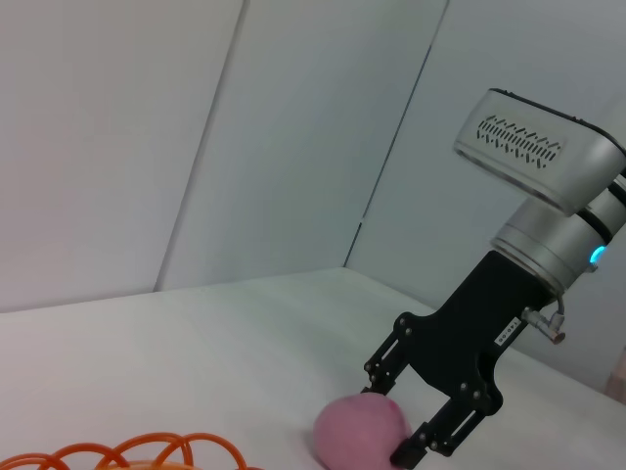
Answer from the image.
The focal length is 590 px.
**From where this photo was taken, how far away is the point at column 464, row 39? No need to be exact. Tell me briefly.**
0.83 metres, roughly.

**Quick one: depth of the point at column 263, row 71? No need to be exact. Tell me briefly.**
0.57 metres.

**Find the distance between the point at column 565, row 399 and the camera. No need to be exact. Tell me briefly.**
The point at column 565, row 399 sits about 0.69 metres away.

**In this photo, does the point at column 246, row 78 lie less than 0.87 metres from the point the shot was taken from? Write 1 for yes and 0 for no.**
1

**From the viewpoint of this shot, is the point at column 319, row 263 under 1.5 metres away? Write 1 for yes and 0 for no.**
1

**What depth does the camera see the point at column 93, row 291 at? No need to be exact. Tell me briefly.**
The depth is 0.51 metres.

